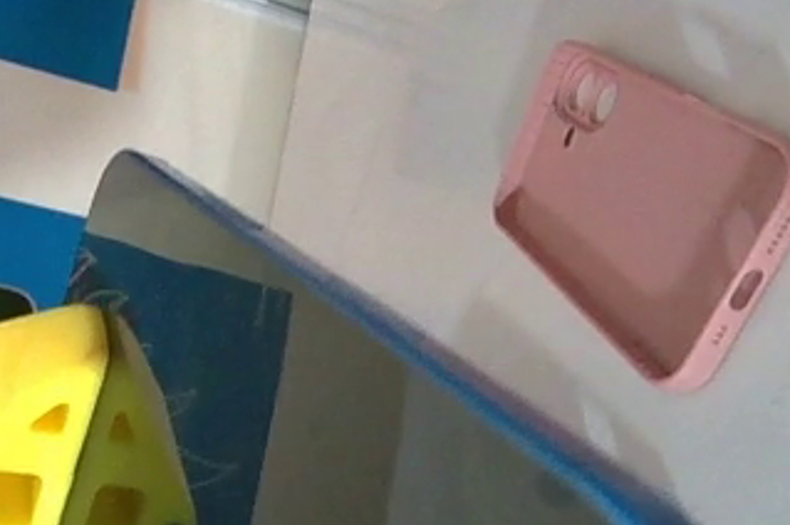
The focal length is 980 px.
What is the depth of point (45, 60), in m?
0.78
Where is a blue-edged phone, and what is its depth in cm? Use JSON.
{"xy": [501, 474], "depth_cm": 6.5}
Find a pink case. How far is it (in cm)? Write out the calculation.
Pixel: (645, 196)
Opposite edges: (590, 315), (697, 100)
Apparent size = √((697 − 590)² + (315 − 100)²) = 240 px
Real size ≈ 7.3 cm
Depth = focal length × real size / apparent size = 980 × 7.3 / 240 = 29.8 cm
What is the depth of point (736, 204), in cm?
27.0
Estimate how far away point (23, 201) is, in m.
0.77
